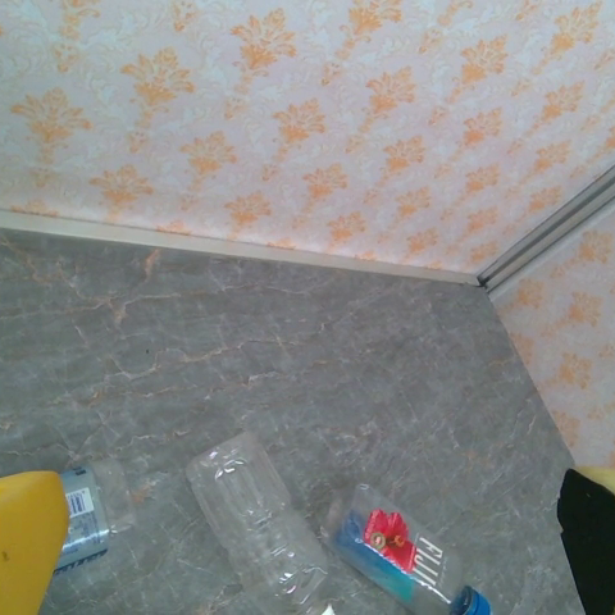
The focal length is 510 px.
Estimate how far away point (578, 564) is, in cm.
8.7
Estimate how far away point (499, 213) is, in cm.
73.7
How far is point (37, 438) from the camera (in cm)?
37.0
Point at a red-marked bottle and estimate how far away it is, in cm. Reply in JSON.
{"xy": [392, 552], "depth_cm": 40.6}
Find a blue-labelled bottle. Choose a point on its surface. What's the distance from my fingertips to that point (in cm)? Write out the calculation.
Where the fingertips would meet: pixel (308, 495), depth: about 9.4 cm
Blue-labelled bottle: pixel (89, 514), depth: about 30.8 cm
Ahead = object depth - fingertip depth = 30.8 - 9.4 = 21.4 cm
Right of the fingertips: about -13.3 cm
Down from the fingertips: about 9.2 cm
Total distance = sqrt(ahead^2 + right^2 + down^2) = sqrt(21.4^2 + (-13.3)^2 + 9.2^2) = 26.8 cm
